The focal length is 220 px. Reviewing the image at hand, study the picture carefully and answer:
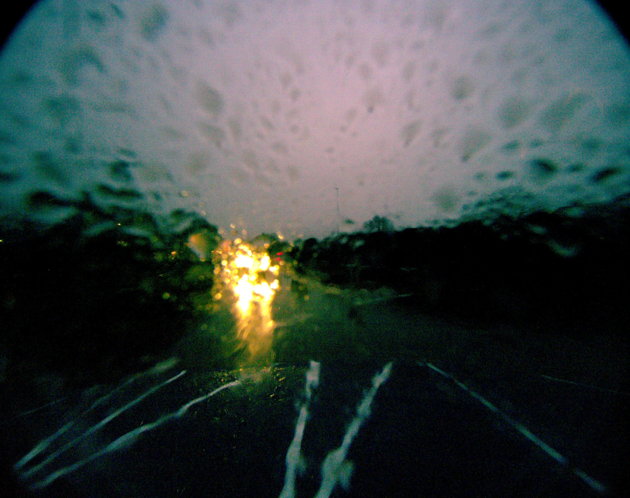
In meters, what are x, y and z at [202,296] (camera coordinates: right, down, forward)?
(-3.89, 1.53, 7.55)

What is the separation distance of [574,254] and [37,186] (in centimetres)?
1918

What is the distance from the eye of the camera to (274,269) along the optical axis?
1853cm

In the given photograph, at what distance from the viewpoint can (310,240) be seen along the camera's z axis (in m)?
36.3

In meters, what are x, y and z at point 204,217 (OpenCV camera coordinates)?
(-16.52, -5.03, 32.69)

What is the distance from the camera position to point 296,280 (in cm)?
1216

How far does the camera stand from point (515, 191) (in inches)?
1319

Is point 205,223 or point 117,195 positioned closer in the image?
point 117,195

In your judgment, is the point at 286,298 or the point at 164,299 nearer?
the point at 164,299

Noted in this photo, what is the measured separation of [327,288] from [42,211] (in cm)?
1991

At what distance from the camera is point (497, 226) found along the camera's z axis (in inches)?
507

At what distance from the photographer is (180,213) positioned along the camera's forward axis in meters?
30.3

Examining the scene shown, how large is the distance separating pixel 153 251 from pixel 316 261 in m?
17.1

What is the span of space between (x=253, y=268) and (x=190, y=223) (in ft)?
69.3

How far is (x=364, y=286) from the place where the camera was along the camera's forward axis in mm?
9301

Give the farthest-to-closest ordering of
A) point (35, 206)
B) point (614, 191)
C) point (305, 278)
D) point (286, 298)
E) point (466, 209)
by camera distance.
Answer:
point (466, 209) → point (614, 191) → point (35, 206) → point (305, 278) → point (286, 298)

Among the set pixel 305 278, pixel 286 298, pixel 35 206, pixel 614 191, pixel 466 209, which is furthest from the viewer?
pixel 466 209

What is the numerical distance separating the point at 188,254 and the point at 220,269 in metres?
3.59

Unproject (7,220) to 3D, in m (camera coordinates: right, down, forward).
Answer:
(-16.96, -1.69, 12.16)

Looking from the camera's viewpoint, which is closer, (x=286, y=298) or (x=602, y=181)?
(x=286, y=298)

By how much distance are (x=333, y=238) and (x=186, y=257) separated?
16424 mm

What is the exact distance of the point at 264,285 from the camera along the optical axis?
13.8 meters

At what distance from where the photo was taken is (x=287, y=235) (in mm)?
49857
